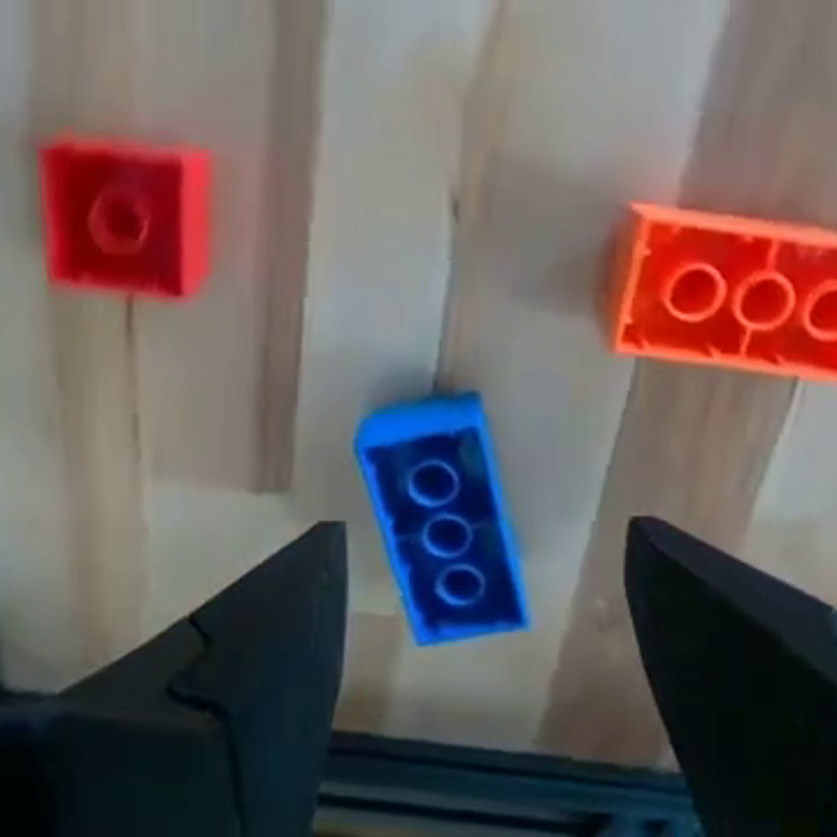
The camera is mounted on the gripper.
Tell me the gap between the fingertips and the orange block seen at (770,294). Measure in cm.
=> About 10.2 cm straight-line.
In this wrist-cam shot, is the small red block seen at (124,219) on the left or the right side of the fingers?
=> Easy: left.
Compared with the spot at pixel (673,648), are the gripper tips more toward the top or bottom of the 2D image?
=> The gripper tips are closer to the top edge than the spot at pixel (673,648).
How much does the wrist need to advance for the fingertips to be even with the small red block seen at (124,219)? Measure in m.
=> Around 0.079 m to go.
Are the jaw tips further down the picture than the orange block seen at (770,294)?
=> Yes.
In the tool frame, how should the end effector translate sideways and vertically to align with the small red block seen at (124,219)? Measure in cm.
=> The gripper should go 7.9 cm left and 3.9 cm up.
